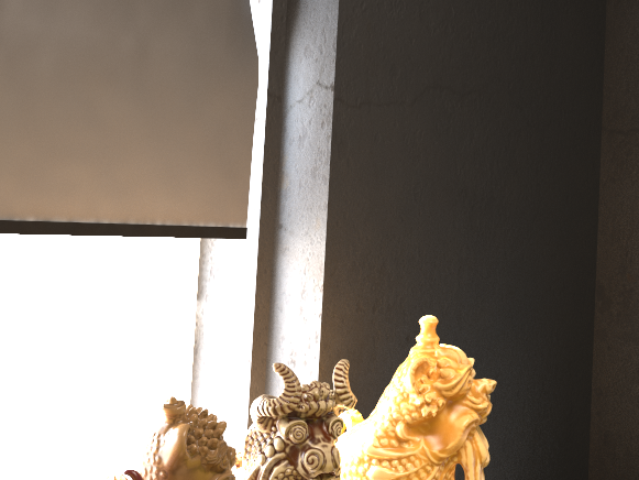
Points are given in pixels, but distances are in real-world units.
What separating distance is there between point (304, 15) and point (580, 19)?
39.1 inches

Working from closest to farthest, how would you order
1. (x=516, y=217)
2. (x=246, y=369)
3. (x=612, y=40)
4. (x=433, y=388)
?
(x=433, y=388) → (x=246, y=369) → (x=516, y=217) → (x=612, y=40)

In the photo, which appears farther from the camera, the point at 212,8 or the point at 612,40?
the point at 612,40

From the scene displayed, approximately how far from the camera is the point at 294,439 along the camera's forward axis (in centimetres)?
183

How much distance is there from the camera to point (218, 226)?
8.07 feet

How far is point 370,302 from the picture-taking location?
2500 millimetres

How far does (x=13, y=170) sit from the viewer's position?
6.93 ft

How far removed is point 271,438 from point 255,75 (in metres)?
1.01

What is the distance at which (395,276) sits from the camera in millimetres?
2550

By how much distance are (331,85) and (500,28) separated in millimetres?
652

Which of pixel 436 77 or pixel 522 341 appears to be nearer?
pixel 436 77

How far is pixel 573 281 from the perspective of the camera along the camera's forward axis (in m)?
3.02

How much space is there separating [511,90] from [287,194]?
0.77 metres

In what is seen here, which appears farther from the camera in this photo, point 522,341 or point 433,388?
point 522,341

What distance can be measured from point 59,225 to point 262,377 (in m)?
0.69

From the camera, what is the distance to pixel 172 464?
1652mm

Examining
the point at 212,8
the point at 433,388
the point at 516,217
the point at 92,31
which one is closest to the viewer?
the point at 433,388

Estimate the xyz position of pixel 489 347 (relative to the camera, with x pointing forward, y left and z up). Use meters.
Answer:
(2.80, -0.48, -0.30)

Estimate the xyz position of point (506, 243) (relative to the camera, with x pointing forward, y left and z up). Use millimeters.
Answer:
(2818, -539, -10)

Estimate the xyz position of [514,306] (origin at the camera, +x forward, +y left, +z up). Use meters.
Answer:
(2.85, -0.56, -0.19)

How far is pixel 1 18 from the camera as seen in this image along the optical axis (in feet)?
6.76

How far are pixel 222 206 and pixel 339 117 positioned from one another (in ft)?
1.22

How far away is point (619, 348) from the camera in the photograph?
9.94 feet
